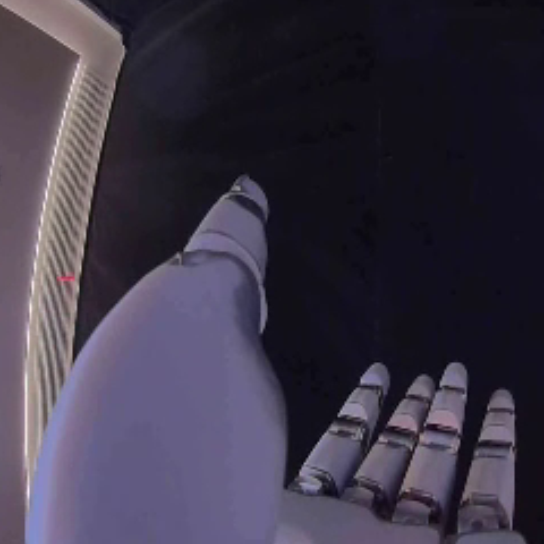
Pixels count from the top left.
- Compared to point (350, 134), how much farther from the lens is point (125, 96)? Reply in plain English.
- Roughly 60.9 centimetres.
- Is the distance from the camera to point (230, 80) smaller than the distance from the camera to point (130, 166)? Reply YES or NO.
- YES.
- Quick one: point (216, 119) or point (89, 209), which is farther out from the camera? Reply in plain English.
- Point (89, 209) is deeper.
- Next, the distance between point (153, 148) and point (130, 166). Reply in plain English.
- approx 13.8 centimetres
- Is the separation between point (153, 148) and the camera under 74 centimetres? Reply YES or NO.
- NO.
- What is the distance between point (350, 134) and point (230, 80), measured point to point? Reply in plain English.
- Roughly 42.4 centimetres.
